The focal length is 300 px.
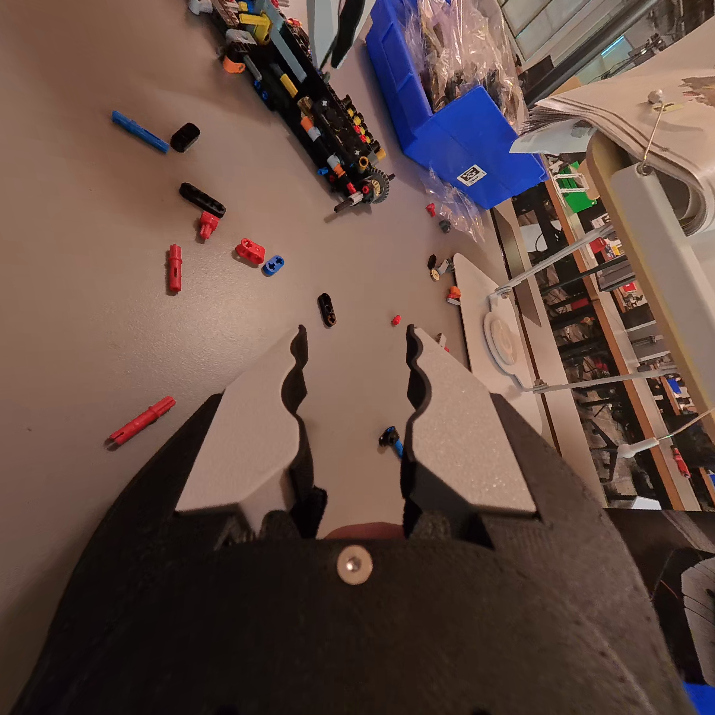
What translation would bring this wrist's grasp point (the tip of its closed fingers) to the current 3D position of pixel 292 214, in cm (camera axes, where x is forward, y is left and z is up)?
(6.1, 4.7, 8.7)

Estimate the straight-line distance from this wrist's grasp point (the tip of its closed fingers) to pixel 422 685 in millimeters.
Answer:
128

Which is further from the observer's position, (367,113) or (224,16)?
(367,113)

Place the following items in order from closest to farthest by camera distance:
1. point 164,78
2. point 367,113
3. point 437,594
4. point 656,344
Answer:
point 437,594, point 164,78, point 367,113, point 656,344

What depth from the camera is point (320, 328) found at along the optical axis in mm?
198

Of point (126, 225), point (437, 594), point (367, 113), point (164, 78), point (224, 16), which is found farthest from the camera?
point (367, 113)

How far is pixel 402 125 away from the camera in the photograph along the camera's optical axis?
0.371 metres

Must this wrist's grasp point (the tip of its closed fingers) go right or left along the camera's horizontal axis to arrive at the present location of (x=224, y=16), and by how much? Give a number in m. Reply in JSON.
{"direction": "left", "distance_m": 0.093}

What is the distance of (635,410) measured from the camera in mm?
1333

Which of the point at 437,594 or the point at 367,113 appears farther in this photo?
the point at 367,113

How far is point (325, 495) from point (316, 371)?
0.071 meters

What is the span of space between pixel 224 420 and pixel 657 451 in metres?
1.875

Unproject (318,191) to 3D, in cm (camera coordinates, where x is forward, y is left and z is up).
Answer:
(24.2, 3.2, 13.4)

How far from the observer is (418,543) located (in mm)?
52

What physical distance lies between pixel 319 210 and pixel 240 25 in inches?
5.28

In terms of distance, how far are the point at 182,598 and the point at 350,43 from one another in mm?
311

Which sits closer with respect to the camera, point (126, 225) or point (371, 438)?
point (126, 225)

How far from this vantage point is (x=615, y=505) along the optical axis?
3.173m

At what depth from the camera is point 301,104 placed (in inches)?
8.95

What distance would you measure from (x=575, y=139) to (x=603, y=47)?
2.558 feet

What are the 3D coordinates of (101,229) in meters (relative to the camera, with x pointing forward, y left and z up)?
(0.131, 0.112, 0.056)

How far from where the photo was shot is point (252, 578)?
0.047 meters

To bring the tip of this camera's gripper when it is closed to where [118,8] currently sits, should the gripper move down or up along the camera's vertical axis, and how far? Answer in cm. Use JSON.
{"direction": "up", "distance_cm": 18.3}

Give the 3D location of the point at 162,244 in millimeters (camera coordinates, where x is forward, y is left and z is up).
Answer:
(147, 95, 55)

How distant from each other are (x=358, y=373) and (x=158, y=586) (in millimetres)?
165

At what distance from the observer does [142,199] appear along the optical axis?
0.147 m

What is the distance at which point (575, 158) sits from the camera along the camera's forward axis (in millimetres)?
1978
